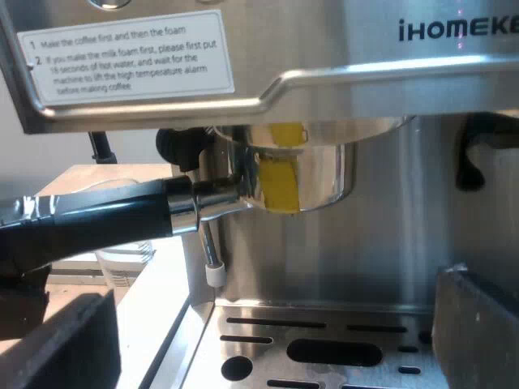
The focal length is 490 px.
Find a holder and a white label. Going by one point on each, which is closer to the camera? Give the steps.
Holder: at (300, 174), depth ~ 21.9 cm
White label: at (130, 53), depth ~ 16.0 cm
Depths: 16.0 < 21.9
Answer: white label
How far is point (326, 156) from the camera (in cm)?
21.4
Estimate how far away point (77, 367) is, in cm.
8.3
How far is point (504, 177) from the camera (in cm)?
27.0
